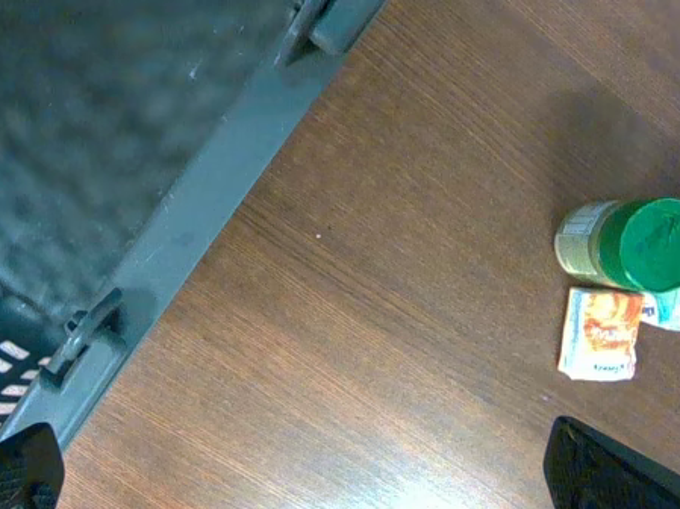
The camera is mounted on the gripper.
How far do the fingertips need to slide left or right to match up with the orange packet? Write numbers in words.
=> right by twenty-four centimetres
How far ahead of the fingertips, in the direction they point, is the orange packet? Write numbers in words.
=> twenty-eight centimetres
